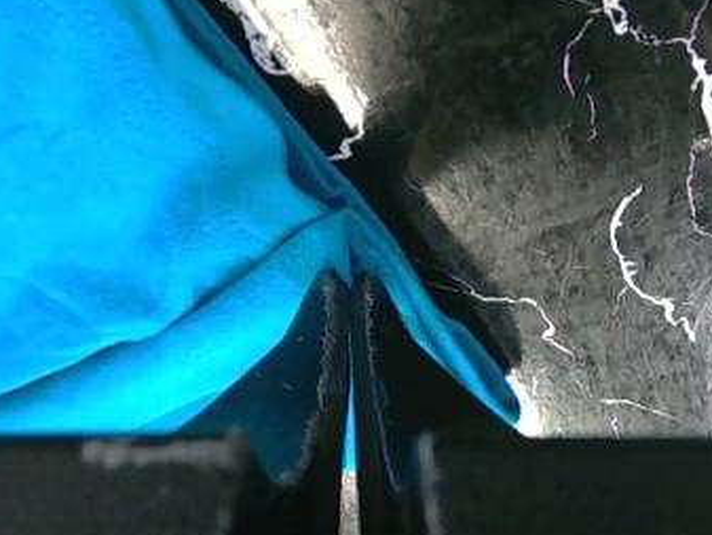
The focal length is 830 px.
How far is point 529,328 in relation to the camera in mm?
174

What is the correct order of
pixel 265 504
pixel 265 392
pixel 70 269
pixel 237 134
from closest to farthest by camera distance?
pixel 265 504, pixel 265 392, pixel 237 134, pixel 70 269

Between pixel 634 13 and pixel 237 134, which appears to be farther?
pixel 237 134

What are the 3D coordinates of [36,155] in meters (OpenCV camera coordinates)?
(-0.061, -0.022, 0.157)

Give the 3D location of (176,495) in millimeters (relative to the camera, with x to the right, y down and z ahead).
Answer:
(-7, 9, 34)

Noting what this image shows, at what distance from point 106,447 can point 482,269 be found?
13.6 cm

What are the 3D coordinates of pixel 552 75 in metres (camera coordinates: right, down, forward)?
(0.033, -0.032, 0.136)

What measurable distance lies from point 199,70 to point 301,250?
0.041m

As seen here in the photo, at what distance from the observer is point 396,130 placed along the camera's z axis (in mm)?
148

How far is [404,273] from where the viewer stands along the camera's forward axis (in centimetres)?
16.4

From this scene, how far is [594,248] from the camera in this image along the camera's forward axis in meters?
0.158

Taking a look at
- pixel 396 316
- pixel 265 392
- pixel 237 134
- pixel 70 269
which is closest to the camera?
pixel 265 392

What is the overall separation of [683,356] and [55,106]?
5.25 inches

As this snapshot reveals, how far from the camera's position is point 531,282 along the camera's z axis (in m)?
0.166

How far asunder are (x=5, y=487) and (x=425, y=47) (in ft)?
0.377

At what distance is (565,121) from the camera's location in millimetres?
141

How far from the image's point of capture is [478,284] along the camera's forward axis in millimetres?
169

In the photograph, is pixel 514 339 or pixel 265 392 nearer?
pixel 265 392

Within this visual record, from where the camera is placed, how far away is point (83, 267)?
17.3 centimetres

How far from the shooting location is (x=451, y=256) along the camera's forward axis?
165 millimetres

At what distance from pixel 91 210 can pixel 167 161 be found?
2.2 cm

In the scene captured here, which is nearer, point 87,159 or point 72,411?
point 87,159

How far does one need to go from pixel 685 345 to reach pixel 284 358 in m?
0.101
